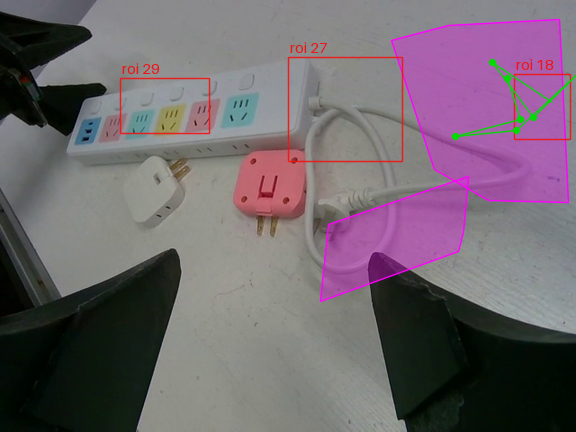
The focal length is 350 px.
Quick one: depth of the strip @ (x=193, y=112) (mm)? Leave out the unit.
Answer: 341
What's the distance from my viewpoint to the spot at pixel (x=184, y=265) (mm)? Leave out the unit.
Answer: 327
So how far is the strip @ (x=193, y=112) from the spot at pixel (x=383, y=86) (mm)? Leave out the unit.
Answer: 178
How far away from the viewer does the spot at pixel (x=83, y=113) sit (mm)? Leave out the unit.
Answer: 425
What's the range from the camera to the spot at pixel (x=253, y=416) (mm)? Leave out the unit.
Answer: 256
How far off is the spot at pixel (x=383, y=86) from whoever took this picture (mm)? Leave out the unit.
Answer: 299
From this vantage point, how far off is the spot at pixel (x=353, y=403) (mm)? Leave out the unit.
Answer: 232
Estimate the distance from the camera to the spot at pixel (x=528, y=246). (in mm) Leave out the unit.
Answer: 219
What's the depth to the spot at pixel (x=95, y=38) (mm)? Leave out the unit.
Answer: 539
